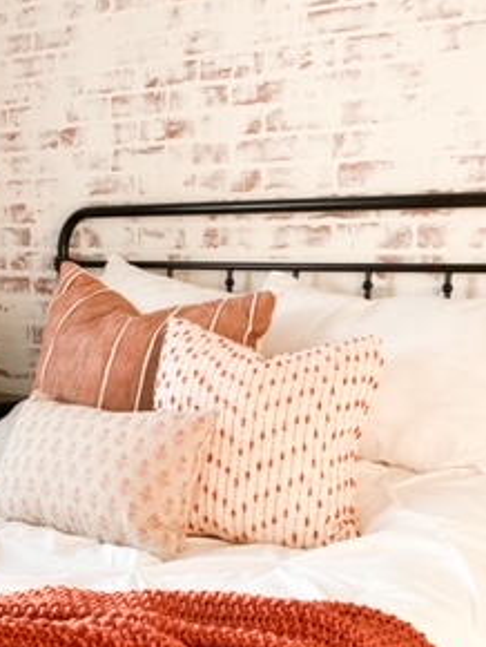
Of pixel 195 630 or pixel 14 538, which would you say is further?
pixel 14 538

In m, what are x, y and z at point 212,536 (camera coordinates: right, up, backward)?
(-0.05, -0.35, -1.75)

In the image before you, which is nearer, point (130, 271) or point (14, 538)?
point (14, 538)

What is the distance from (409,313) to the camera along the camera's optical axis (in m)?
2.18

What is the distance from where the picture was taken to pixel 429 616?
4.48ft

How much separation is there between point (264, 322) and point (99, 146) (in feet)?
3.51

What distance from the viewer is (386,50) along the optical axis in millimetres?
2420

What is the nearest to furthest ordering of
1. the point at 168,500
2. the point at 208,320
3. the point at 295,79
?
1. the point at 168,500
2. the point at 208,320
3. the point at 295,79

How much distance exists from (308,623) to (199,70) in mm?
1821

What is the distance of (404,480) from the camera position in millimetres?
1948

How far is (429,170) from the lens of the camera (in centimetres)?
237

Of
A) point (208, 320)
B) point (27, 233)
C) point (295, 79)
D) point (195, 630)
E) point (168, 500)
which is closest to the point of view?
point (195, 630)

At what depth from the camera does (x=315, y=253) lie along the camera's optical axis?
254cm

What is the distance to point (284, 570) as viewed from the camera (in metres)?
1.50

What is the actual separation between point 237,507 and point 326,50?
1.24 metres

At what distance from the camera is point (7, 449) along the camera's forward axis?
190 centimetres

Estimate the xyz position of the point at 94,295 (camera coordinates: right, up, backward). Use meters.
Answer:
(-0.32, 0.06, -2.33)

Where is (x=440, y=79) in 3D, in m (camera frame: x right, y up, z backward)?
(0.43, 0.53, -2.35)

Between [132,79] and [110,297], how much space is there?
82cm

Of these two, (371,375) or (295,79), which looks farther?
(295,79)

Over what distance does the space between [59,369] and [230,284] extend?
2.12 feet

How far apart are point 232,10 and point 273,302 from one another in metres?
0.91

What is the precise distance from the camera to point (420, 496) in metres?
1.86
